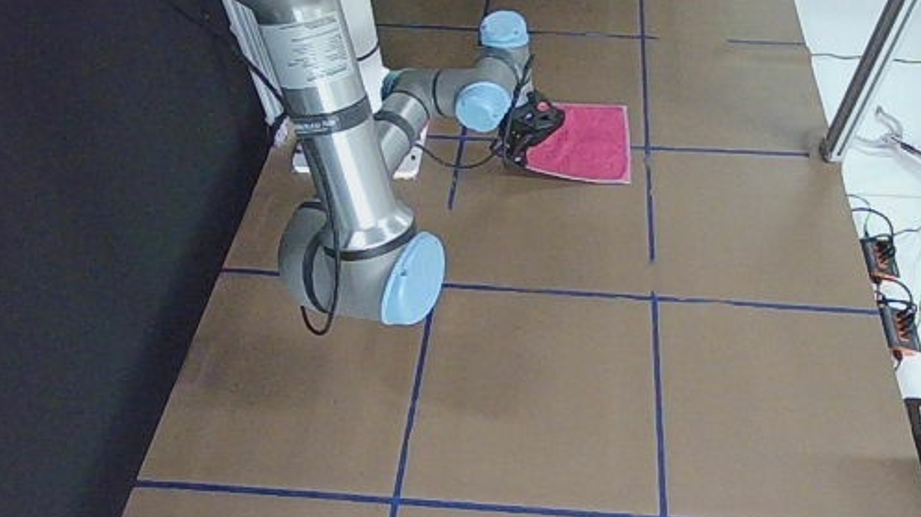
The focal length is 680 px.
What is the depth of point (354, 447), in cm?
106.7
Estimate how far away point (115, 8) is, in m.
1.011
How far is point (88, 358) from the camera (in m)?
1.041
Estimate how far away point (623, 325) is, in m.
1.200
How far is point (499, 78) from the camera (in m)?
1.066
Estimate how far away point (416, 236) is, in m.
0.827
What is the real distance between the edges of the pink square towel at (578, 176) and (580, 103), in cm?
20.8
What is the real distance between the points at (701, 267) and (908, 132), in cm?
77.2
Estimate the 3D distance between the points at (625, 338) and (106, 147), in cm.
86.5
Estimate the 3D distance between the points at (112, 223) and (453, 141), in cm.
67.4
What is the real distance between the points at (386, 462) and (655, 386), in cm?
44.9
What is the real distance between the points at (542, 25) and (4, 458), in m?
1.428
